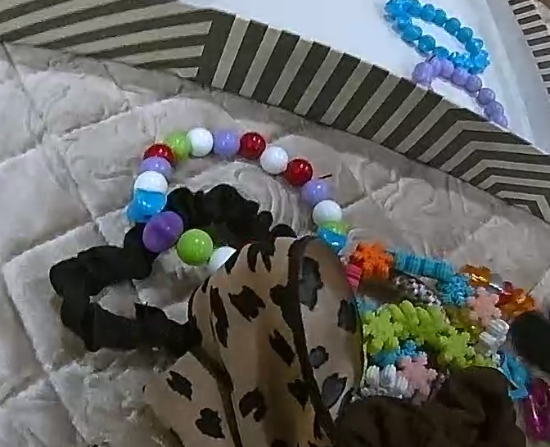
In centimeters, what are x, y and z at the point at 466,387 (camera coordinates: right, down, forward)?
(5.5, 4.4, 13.1)

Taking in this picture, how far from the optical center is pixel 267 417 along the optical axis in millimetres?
99

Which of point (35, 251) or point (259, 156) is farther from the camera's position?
point (259, 156)

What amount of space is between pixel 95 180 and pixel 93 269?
0.040 m

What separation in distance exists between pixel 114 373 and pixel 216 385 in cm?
3.4

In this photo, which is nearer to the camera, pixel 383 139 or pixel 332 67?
pixel 332 67

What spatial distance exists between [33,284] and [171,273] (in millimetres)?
39

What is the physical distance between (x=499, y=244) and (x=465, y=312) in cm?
6.1

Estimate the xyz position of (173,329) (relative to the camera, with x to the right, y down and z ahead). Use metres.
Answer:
(-0.025, 0.026, 0.122)

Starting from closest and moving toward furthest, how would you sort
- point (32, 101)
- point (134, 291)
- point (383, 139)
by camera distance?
point (134, 291) → point (32, 101) → point (383, 139)

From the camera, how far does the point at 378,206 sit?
0.185 metres

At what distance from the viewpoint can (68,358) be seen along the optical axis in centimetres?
11.7

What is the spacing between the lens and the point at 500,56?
0.297 meters

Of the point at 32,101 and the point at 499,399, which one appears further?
the point at 32,101

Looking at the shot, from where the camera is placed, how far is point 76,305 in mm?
114

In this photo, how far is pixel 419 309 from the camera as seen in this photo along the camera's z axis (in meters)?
0.148

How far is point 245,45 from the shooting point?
0.169 metres

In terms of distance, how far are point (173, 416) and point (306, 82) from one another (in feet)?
0.416

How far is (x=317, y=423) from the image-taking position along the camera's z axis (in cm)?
9.6

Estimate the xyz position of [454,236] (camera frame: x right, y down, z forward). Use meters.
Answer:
(0.071, 0.003, 0.192)

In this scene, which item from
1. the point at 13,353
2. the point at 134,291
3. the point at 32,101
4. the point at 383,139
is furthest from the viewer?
the point at 383,139

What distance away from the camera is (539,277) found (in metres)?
0.201

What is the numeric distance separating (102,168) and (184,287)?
4.9 cm
